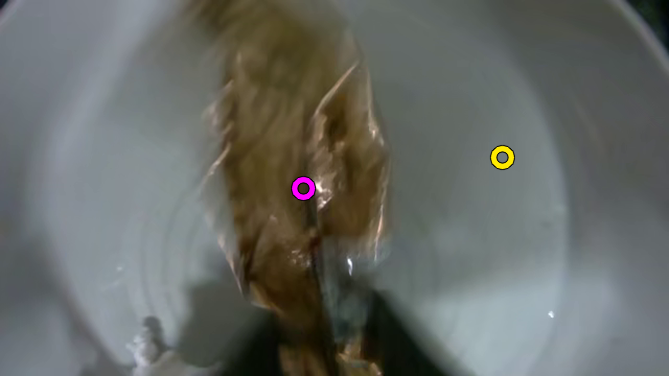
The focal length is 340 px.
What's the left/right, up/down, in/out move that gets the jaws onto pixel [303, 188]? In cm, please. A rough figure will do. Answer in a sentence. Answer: The gripper-frame move from the fingertips to pixel [303, 188] is 1 centimetre to the left, 3 centimetres up and 1 centimetre forward.
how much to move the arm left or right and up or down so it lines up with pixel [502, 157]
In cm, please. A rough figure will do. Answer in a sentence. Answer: In the wrist camera view, aligning the jaws with pixel [502, 157] takes a move of 5 centimetres to the right and 4 centimetres up.
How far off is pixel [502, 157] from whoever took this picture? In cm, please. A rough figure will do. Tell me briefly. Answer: The z-distance from the camera to pixel [502, 157] is 9 centimetres.
